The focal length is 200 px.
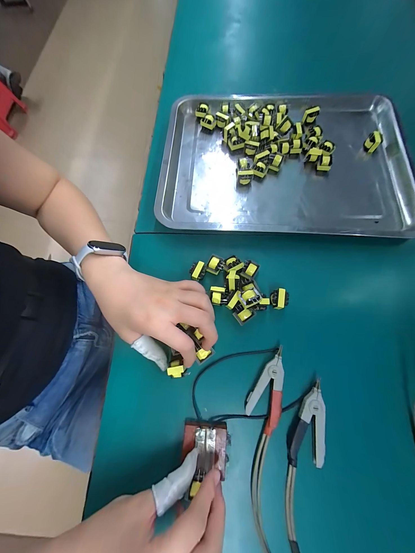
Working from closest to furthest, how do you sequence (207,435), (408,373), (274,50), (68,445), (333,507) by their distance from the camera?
(207,435) < (333,507) < (408,373) < (68,445) < (274,50)

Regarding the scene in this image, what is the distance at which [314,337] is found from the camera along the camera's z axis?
35.3 centimetres

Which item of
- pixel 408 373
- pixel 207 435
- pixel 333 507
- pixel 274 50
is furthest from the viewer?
pixel 274 50

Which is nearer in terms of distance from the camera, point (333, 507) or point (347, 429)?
point (333, 507)

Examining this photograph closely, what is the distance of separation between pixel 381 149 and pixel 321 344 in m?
0.338

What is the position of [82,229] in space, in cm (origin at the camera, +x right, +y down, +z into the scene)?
(-18.8, -7.0, 30.9)

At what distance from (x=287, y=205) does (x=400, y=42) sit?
0.485 meters

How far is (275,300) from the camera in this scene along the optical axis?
0.265 m

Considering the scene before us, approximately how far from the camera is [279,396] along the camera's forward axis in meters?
0.238

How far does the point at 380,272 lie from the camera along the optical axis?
0.308m

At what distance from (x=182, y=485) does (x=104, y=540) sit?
6.7 centimetres

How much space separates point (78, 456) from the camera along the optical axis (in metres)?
0.337

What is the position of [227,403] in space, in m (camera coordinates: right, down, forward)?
(0.024, 0.157, 0.252)

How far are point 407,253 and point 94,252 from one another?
1.384 feet

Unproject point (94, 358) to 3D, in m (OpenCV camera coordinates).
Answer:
(-0.212, 0.153, 0.384)

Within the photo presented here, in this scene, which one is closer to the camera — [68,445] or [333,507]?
[333,507]

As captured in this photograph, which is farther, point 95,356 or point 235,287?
point 95,356

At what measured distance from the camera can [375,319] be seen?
0.320 m

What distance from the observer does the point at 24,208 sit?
0.308m

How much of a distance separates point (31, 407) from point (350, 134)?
70.2 centimetres

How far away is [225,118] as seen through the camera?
366 millimetres

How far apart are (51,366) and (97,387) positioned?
85 mm

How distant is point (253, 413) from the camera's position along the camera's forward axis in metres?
0.244
